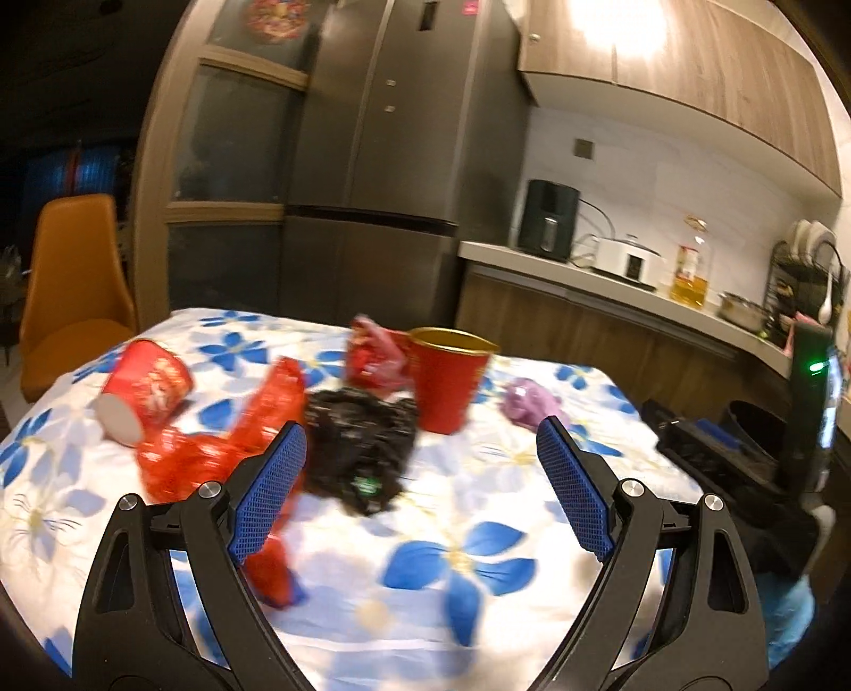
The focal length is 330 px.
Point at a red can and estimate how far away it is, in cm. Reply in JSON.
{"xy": [447, 361], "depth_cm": 26.5}
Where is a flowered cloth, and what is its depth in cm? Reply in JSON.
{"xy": [462, 586], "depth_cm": 14.7}
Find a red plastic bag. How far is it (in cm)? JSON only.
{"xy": [376, 363], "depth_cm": 31.2}
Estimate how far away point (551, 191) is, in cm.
105.8
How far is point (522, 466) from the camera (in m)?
0.26
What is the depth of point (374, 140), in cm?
86.4
